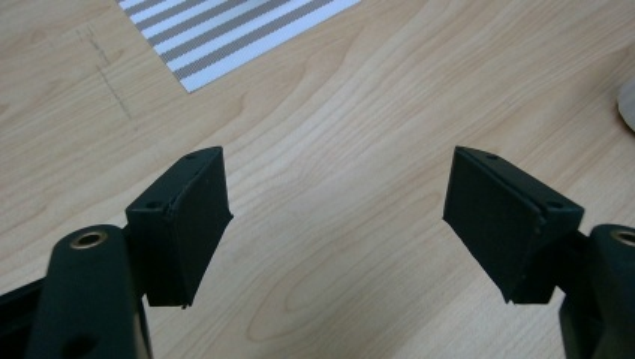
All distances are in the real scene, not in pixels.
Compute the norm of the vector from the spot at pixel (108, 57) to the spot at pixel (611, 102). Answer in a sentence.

Taking depth into account, the spot at pixel (108, 57) and the spot at pixel (611, 102) are 14.3 inches apart.

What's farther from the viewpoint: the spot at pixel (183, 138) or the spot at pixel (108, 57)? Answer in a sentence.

Comparing the spot at pixel (108, 57) and the spot at pixel (183, 138), the more distant object is the spot at pixel (108, 57).

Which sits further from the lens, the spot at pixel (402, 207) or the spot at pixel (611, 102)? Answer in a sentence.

In this photo, of the spot at pixel (611, 102) and the spot at pixel (402, 207), the more distant one is the spot at pixel (611, 102).

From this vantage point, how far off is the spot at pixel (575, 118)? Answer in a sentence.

The distance from the camera to the spot at pixel (575, 118) is 8.3 inches.

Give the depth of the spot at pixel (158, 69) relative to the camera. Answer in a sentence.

The picture puts the spot at pixel (158, 69) at a depth of 9.5 inches.

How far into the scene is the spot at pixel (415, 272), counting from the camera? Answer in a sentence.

The distance between the lens and the spot at pixel (415, 272) is 6.9 inches.

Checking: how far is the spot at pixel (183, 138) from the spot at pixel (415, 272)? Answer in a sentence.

In the real scene, the spot at pixel (183, 138) and the spot at pixel (415, 272) are separated by 6.5 inches, point to point.

